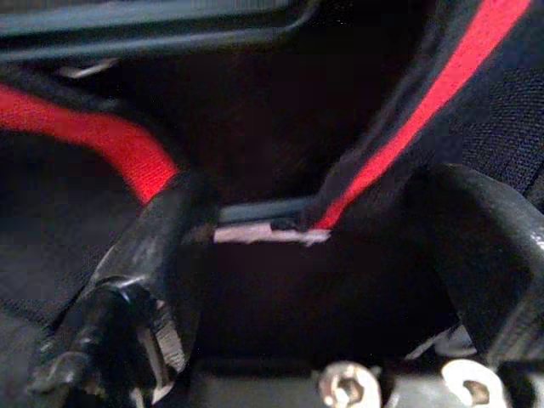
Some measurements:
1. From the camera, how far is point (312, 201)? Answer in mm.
107 mm
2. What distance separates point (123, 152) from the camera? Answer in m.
0.097 m
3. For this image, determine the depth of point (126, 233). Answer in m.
0.065 m
